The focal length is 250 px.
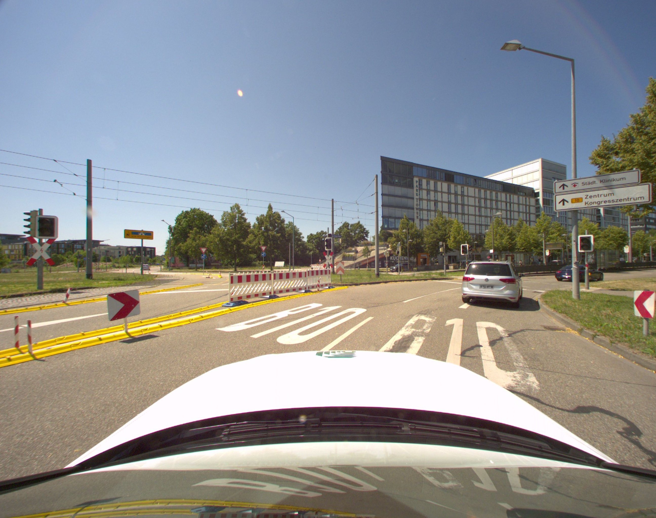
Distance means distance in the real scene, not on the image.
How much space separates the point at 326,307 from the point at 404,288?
7.00 m

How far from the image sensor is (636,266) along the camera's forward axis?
36.6 m

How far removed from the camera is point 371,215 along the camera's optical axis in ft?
73.9

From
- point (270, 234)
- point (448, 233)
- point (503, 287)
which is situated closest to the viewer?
point (503, 287)

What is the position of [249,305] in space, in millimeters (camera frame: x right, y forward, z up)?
(-2663, 7903, -1535)

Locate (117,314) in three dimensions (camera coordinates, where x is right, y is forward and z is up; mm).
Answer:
(-5698, 6502, -1474)

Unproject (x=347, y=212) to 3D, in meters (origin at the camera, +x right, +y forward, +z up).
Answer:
(1.66, 26.51, 4.82)

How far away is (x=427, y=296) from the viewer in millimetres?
11052

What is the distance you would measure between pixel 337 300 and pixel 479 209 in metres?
83.8

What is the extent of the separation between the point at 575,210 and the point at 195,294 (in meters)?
15.9

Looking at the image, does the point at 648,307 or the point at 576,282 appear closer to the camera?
the point at 648,307

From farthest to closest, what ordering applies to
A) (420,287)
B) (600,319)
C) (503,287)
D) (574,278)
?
(574,278) → (420,287) → (503,287) → (600,319)

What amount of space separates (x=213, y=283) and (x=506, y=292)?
15.2 meters

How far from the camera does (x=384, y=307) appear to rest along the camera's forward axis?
8214 millimetres

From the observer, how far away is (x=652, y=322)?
18.5 ft

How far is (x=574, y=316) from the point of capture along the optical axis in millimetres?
6225

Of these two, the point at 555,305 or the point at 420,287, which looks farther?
the point at 420,287

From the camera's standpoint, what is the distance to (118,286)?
41.1 feet

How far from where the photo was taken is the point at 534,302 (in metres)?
9.85

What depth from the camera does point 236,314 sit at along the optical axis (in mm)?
6689

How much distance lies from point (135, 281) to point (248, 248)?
30936 millimetres

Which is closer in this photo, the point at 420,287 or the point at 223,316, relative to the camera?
the point at 223,316

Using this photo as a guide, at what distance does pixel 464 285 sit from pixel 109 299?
12626 mm
